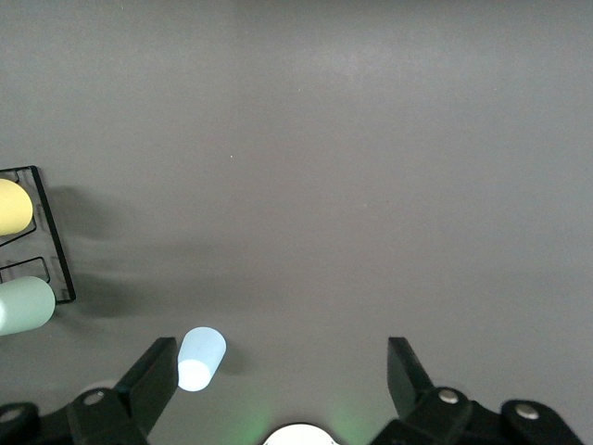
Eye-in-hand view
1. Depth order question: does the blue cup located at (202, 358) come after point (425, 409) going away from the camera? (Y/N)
Y
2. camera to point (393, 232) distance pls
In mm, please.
Depth: 587 mm.
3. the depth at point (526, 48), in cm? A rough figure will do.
About 52 cm.
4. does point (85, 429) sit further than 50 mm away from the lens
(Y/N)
Y
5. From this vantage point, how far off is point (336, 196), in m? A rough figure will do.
Maybe 0.57 m.
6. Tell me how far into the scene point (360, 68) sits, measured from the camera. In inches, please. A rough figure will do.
About 20 in.
